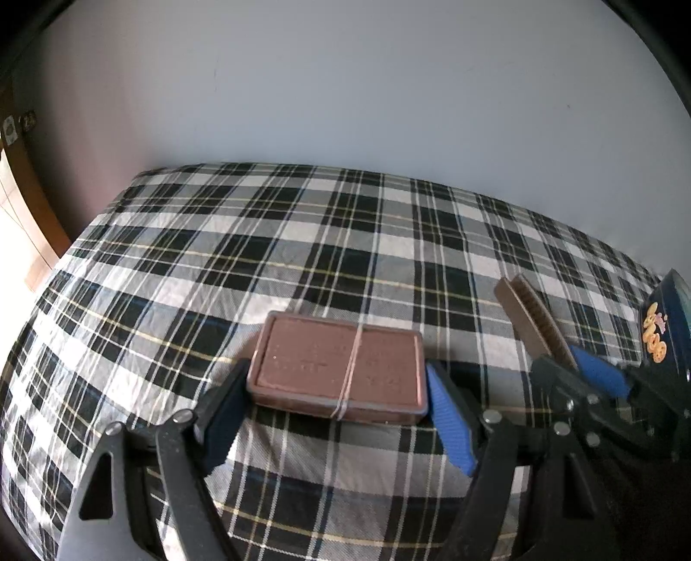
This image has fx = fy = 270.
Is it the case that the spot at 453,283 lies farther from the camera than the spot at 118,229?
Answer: No
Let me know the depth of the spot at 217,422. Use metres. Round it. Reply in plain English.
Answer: I'd estimate 0.07 m.
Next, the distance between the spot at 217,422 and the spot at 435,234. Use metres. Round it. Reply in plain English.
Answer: Around 0.19 m.
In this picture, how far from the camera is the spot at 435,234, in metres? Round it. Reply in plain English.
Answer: The spot at 435,234 sits about 0.19 m away.
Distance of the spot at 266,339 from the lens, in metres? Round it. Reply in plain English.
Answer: Approximately 0.11 m.
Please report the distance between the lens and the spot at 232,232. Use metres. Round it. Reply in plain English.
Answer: Looks like 0.18 m.
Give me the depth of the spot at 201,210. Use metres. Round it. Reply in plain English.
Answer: 0.20 m from the camera.
